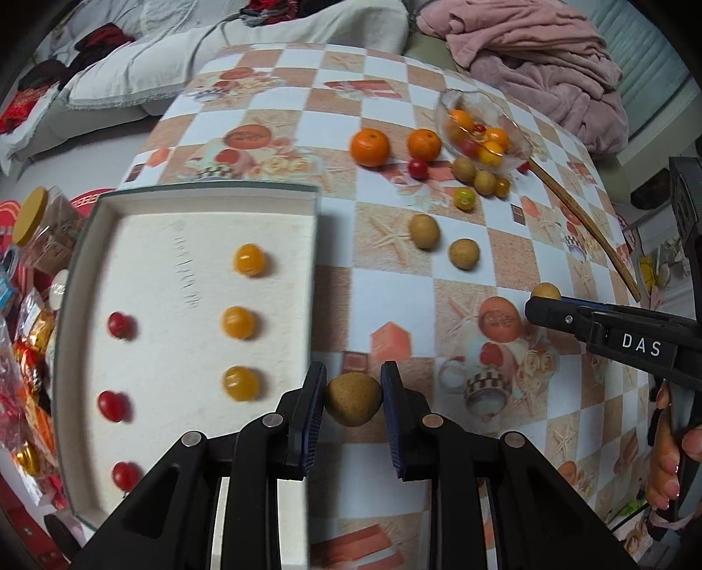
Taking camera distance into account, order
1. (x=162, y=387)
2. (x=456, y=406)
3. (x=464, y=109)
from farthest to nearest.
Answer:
(x=464, y=109) → (x=456, y=406) → (x=162, y=387)

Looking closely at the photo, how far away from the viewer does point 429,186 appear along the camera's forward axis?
245mm

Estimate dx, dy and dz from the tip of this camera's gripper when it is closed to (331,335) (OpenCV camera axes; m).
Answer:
(-0.015, -0.010, 0.058)

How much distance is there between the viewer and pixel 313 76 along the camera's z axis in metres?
0.28

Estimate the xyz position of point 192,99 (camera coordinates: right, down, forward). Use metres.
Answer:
(-0.215, -0.268, 0.240)

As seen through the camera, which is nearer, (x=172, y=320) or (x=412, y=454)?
(x=412, y=454)

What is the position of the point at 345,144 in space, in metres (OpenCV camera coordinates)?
(-0.008, -0.158, 0.244)

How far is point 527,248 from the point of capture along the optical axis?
0.810 feet

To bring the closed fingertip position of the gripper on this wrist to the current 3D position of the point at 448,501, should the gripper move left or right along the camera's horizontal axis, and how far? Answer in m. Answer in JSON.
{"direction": "right", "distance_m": 0.021}

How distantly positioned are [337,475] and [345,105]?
0.37 metres

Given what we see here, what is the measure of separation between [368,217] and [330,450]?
0.603 ft

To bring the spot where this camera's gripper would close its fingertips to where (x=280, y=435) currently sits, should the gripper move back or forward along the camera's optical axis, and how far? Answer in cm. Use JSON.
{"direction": "back", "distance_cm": 6.0}

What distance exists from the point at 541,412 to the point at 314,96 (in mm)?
429

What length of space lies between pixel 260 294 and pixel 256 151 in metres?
0.15

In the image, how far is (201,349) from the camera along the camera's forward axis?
165 mm

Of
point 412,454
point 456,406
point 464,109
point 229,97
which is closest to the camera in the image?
point 412,454

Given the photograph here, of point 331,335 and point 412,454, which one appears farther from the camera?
point 331,335

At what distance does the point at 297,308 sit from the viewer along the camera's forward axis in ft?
0.62

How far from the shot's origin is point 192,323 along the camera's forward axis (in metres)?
0.17

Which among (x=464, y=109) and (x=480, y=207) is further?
(x=464, y=109)

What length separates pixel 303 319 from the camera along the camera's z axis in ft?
0.61

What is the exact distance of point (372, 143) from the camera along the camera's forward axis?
21.2cm

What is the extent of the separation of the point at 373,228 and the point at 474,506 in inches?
8.12

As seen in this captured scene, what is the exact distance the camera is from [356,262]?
0.21m

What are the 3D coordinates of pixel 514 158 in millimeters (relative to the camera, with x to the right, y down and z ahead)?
(170, -148, 221)

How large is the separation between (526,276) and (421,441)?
23.6 cm

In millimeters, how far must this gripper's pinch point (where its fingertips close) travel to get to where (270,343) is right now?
73
